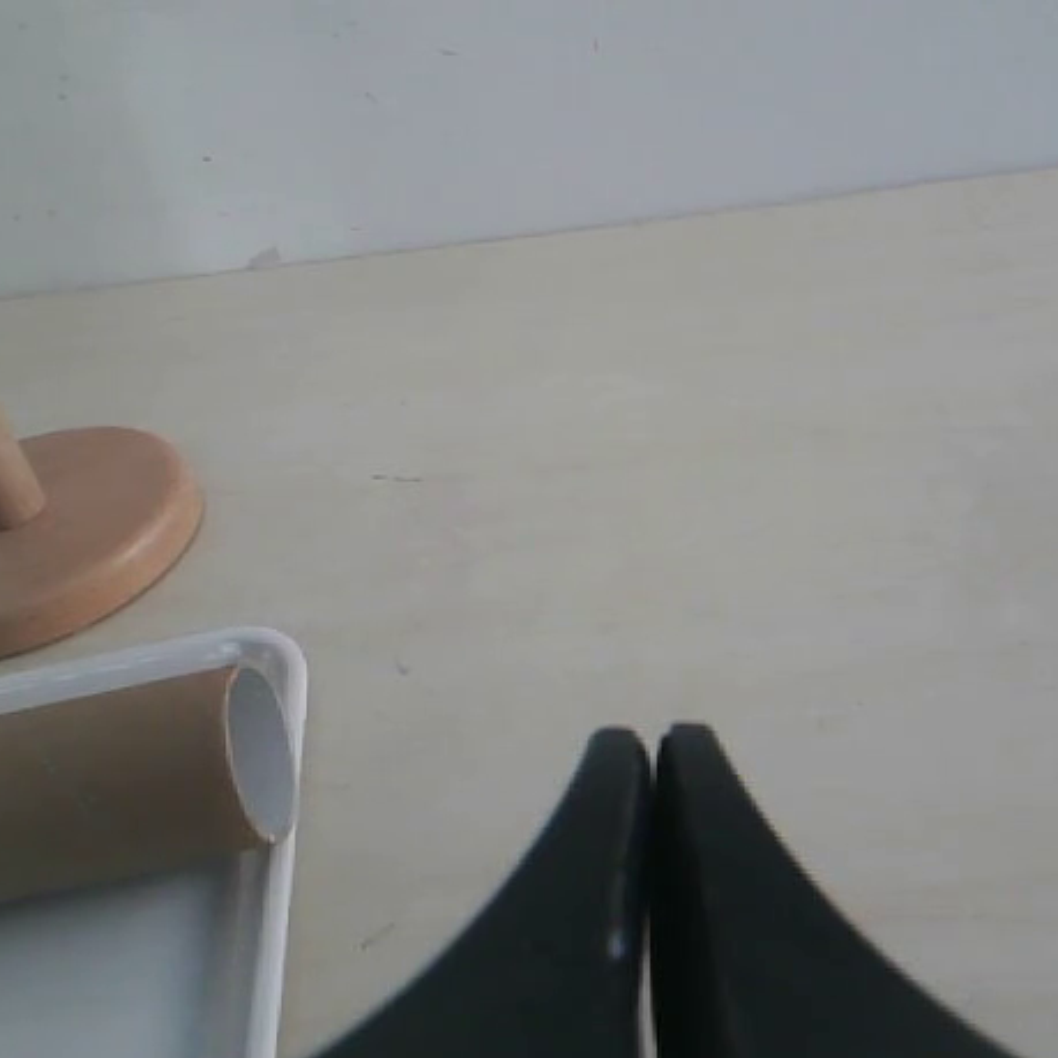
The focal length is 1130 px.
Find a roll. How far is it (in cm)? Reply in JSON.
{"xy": [169, 773], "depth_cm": 29.1}
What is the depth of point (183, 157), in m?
0.640
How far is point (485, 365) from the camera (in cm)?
55.3
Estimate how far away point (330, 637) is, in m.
0.402
